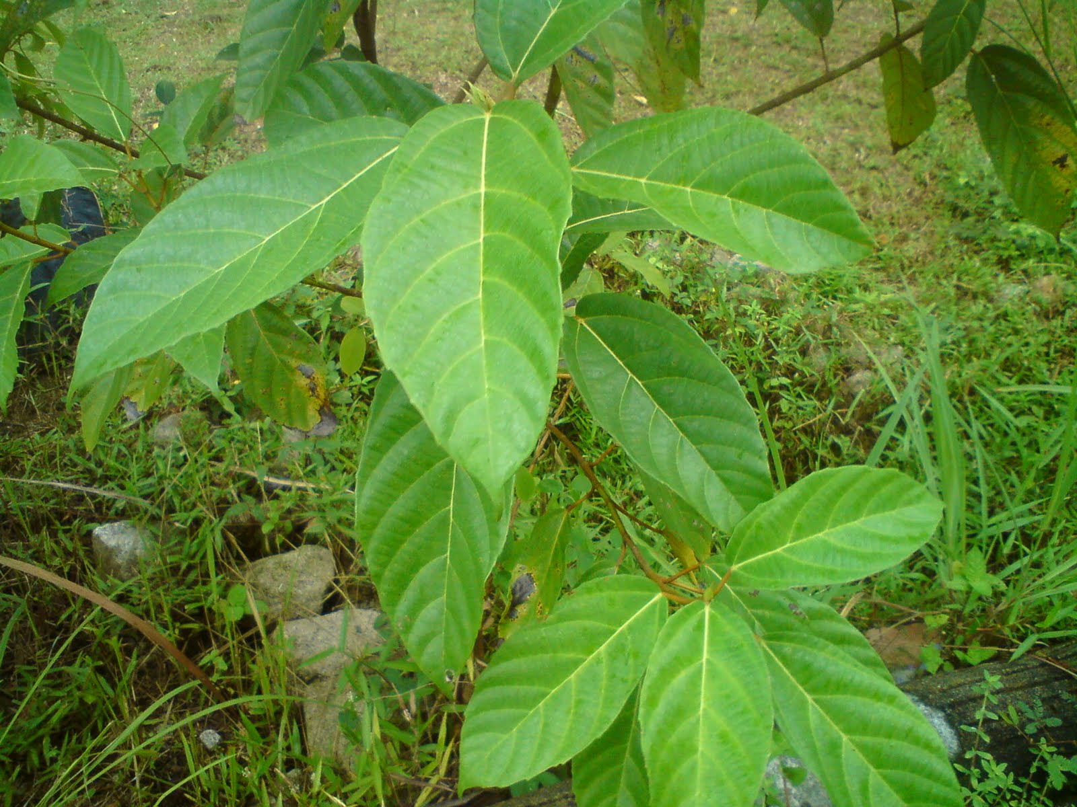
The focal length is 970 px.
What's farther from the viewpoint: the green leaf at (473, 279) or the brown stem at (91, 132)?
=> the brown stem
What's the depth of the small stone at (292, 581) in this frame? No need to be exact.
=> about 122 centimetres
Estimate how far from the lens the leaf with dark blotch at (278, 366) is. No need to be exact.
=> about 77 centimetres
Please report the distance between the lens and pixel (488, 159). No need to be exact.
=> about 46 centimetres
